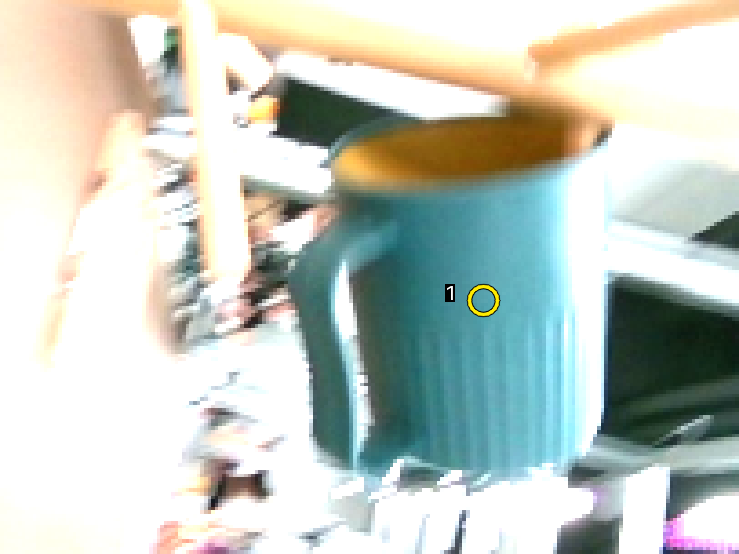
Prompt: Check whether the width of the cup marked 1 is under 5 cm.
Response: No.

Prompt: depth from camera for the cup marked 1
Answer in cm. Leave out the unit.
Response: 21.3

